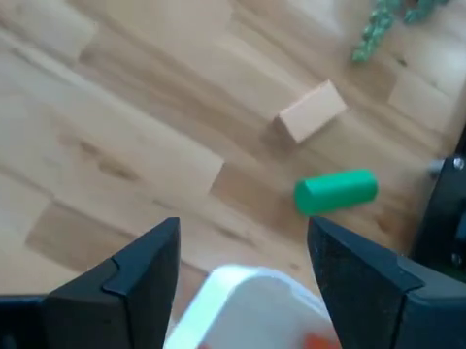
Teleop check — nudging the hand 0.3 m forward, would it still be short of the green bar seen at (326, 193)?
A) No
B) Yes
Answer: A) No
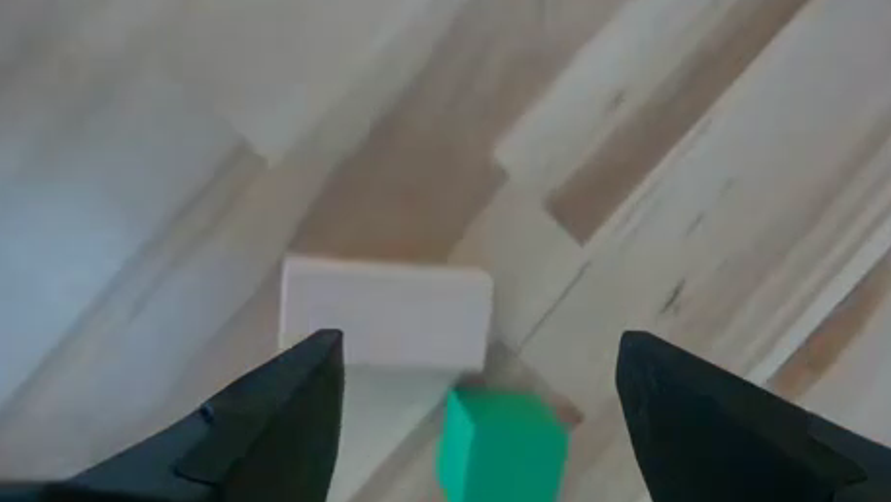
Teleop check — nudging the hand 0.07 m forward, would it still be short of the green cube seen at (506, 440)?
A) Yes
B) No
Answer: B) No
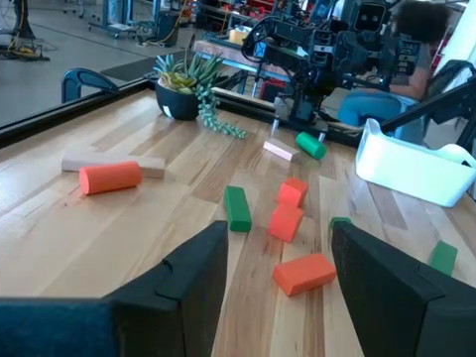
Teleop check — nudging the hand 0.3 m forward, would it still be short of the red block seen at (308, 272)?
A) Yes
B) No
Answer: B) No
